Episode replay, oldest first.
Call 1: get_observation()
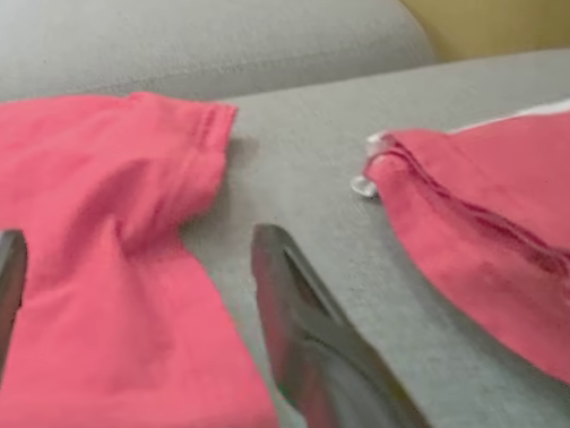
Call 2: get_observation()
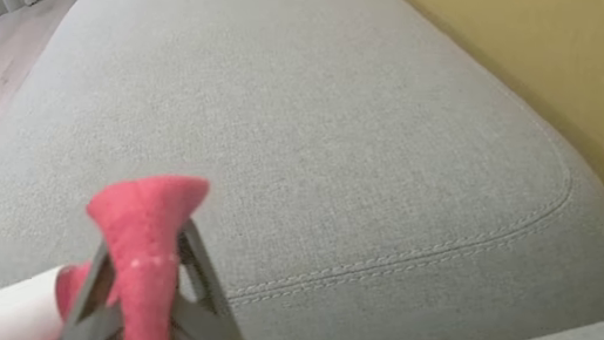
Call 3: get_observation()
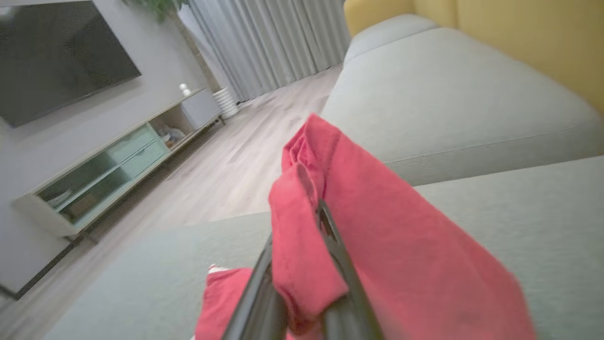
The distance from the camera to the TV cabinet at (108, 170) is 1770 mm.
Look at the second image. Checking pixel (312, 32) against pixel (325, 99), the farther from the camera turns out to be pixel (312, 32).
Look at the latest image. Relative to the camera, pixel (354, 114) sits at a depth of 595 mm.
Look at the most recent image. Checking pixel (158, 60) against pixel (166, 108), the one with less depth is pixel (166, 108).
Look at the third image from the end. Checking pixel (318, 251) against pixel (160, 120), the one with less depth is pixel (318, 251).
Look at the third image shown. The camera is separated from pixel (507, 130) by 360 mm.
